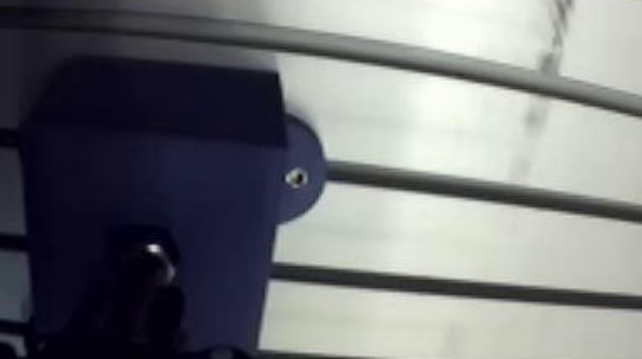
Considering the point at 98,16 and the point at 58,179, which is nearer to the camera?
the point at 58,179

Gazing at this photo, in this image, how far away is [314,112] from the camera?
24.3cm

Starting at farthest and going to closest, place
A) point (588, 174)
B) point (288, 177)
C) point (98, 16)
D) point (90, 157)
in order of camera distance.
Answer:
point (588, 174)
point (288, 177)
point (98, 16)
point (90, 157)

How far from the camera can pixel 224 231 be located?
182mm

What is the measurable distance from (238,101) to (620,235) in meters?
0.195

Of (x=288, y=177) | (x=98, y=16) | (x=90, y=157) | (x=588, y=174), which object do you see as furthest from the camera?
(x=588, y=174)

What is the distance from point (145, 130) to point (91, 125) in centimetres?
1.5

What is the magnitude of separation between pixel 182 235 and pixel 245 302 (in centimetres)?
3.0

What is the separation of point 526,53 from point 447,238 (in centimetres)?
8.6

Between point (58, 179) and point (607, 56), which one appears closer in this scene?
point (58, 179)

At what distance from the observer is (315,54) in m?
0.236

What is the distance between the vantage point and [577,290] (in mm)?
299

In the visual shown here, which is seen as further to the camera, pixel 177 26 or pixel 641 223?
pixel 641 223

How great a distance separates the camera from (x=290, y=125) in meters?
0.238

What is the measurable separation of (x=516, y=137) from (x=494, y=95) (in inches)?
0.85

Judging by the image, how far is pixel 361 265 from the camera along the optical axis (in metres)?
0.277

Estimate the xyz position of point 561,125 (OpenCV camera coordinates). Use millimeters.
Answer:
(100, -23, 255)

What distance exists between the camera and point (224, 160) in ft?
0.567

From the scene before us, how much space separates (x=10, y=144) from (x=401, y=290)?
180mm

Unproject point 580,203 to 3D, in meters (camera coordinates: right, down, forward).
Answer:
(0.118, 0.009, 0.277)

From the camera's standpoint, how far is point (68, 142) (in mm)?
166

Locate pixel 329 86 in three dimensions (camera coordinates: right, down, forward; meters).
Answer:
(0.003, -0.034, 0.240)

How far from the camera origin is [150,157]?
0.559ft
